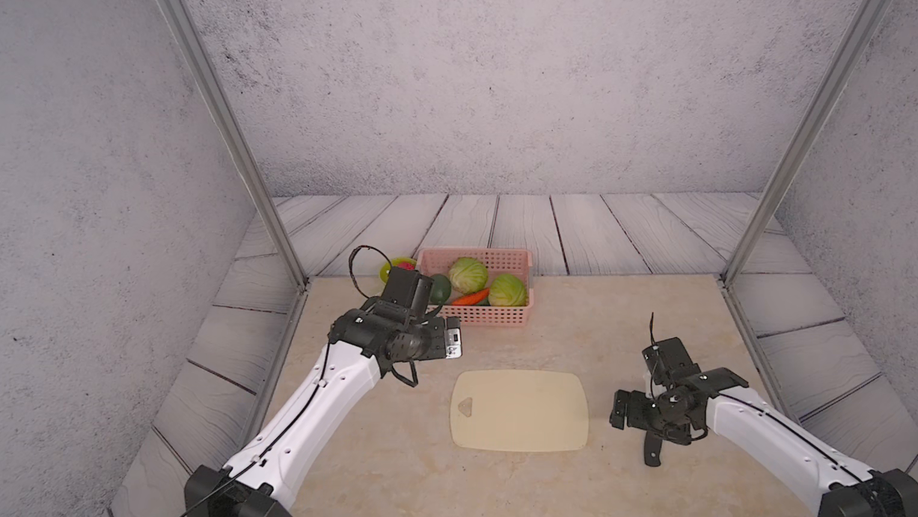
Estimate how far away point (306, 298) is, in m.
1.210
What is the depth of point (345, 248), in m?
1.201
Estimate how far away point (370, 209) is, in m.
1.118
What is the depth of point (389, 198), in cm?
109.0
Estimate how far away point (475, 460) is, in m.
0.909
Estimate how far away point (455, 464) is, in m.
0.905
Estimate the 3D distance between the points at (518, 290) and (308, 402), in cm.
70.3
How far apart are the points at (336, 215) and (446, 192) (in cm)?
28.2
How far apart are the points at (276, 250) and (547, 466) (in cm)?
84.4
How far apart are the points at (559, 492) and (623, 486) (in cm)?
12.5
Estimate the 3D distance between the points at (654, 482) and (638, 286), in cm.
53.4
